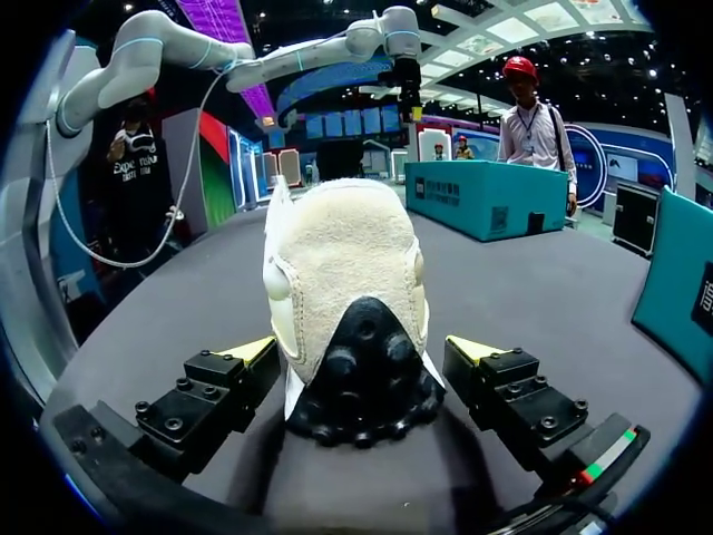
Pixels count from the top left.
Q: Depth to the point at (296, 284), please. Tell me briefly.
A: 91 mm from the camera.
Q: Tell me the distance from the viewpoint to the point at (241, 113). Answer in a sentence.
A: The point at (241, 113) sits about 5075 mm away.
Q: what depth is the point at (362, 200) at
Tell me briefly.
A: Estimated at 92 mm.
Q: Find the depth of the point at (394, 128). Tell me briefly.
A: Roughly 6399 mm.
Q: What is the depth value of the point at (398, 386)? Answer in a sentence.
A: That's 91 mm.
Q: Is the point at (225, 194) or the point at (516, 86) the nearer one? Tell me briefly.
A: Looks like the point at (516, 86).
